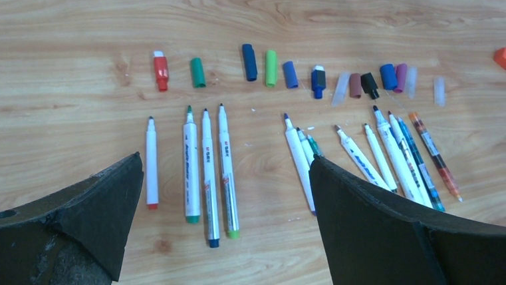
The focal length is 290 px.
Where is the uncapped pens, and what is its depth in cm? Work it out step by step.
Pixel: (208, 172)
Edge pixels: (203, 110), (215, 248)
Size in the image = sqrt((215 - 203)**2 + (248 - 110)**2) = 139 px
Physical size ~ 13.0 cm
Depth = focal length * physical size / size in the image = 290 * 13.0 / 139 = 27.1 cm
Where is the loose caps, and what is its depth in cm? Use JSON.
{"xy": [269, 68], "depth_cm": 32.2}
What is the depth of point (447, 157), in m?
0.369
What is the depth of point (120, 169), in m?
0.118
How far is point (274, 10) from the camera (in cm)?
35.8
